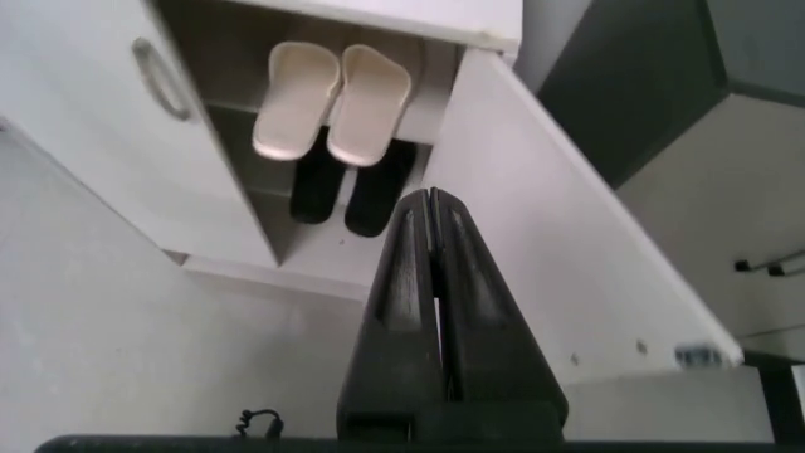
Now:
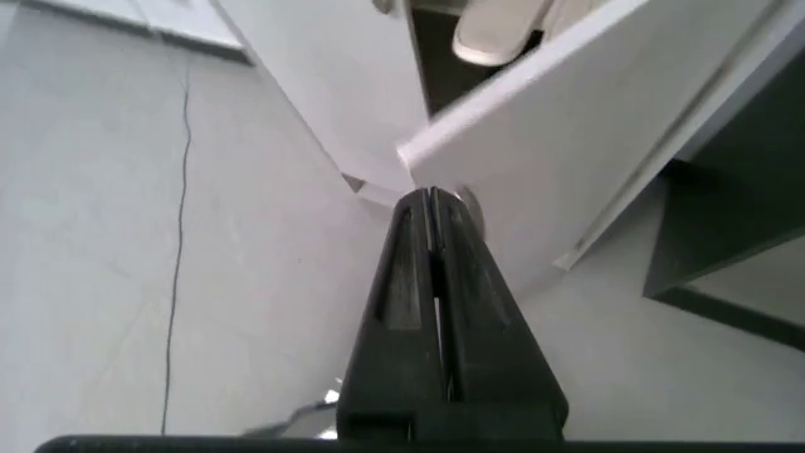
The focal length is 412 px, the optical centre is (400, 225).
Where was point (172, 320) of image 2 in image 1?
out of view
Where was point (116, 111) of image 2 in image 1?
out of view
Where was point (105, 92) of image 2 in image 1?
out of view
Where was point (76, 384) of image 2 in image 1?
out of view
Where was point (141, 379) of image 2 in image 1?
out of view
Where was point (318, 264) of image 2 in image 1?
[150, 344]
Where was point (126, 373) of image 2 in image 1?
out of view
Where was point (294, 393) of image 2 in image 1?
out of view
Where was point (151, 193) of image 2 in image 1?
out of view
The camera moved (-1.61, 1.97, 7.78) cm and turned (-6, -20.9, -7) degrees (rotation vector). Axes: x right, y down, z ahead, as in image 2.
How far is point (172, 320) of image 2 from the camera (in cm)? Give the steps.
Same point in image 1: out of view, so can't triangulate
Depth: about 115.0 cm
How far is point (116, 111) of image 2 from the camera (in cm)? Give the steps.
Same point in image 1: out of view, so can't triangulate
Depth: about 136.5 cm
